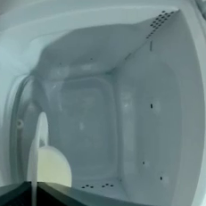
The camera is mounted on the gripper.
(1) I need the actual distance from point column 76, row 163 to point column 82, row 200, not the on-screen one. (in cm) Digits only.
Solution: 29.3
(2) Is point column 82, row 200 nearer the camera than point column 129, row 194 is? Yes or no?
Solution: Yes
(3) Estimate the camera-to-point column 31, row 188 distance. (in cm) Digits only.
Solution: 8.0
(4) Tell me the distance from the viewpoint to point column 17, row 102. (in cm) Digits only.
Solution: 12.2
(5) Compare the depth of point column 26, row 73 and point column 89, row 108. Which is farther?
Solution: point column 89, row 108
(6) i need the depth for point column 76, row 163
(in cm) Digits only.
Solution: 34.1
